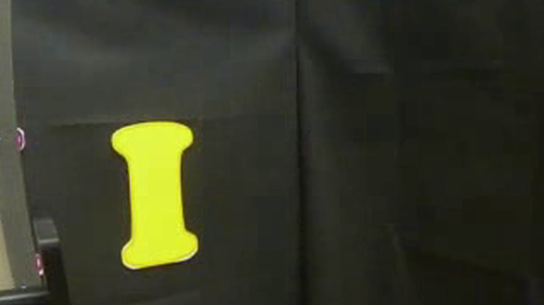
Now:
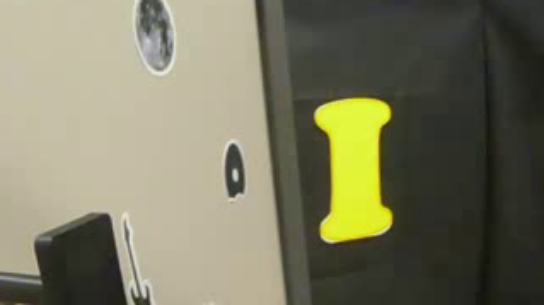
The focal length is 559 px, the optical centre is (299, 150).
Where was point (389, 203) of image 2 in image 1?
[193, 228]
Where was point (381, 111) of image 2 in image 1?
[182, 135]
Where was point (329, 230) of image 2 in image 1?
[132, 257]
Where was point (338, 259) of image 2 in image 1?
[136, 286]
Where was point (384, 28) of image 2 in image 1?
[189, 49]
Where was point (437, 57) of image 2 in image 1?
[246, 78]
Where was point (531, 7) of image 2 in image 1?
[344, 27]
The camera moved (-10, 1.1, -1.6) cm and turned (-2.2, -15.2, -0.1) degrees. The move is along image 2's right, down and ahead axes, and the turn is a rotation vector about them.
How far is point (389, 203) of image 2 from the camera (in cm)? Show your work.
In image 1: (193, 228)
Lens distortion: too large to triangulate
Depth ≈ 118.6 cm
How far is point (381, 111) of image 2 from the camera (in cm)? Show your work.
In image 1: (182, 135)
Lens distortion: too large to triangulate
Depth ≈ 114.3 cm
